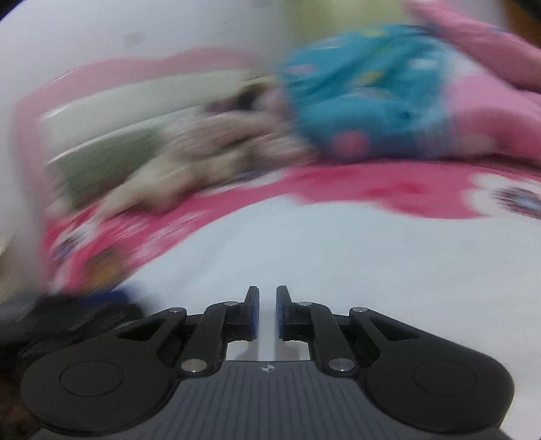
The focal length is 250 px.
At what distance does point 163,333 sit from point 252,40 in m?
1.924

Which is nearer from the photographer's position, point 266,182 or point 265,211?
point 265,211

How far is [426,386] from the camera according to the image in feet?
0.134

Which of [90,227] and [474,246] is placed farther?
[90,227]

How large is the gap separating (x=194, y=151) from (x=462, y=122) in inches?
21.84

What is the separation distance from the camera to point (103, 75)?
29.28 inches

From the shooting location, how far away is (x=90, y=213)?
53.4 centimetres

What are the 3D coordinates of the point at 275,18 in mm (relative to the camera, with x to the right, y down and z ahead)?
(82, -1816, 1565)

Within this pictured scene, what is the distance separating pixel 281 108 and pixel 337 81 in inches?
8.69

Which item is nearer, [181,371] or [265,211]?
[181,371]

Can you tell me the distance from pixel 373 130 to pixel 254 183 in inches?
10.74

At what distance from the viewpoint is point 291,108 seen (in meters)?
0.696

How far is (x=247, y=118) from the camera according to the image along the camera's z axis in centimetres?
52.3

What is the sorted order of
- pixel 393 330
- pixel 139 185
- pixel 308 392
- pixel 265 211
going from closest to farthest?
pixel 308 392 < pixel 393 330 < pixel 265 211 < pixel 139 185

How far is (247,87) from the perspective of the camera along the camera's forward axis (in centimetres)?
105.5

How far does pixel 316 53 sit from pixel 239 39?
1.008 meters

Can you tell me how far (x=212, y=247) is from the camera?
25.6 cm

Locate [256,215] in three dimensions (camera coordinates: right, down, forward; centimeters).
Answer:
(-1.2, -2.0, 31.1)

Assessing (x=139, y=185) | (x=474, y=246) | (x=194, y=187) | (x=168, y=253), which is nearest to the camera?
(x=474, y=246)

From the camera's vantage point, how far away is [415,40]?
48.4 centimetres

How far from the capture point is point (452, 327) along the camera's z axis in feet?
0.381

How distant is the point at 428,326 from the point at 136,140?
0.870m

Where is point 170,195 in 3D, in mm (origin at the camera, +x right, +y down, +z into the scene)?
(-177, -66, 440)
